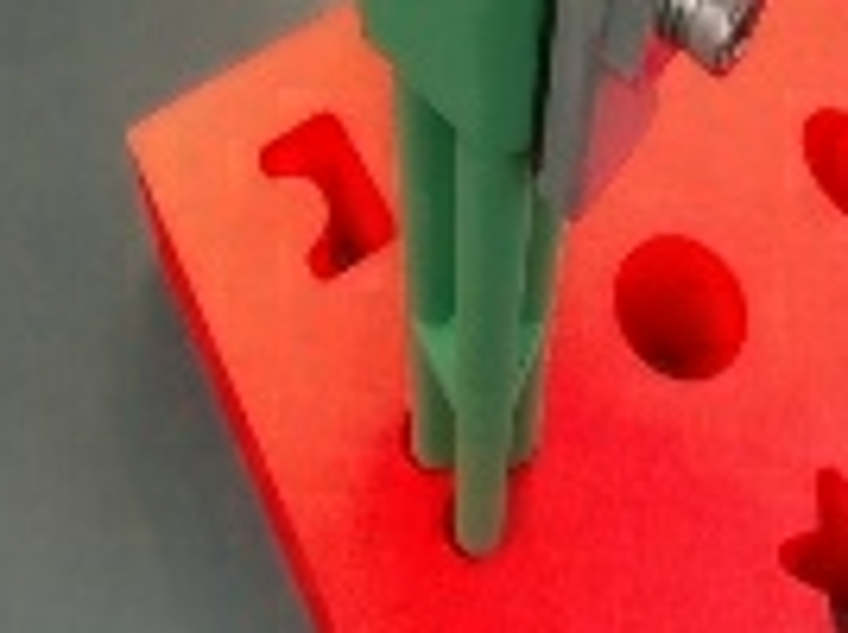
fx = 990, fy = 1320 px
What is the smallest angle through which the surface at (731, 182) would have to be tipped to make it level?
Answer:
0°
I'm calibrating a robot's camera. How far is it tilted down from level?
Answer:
60°
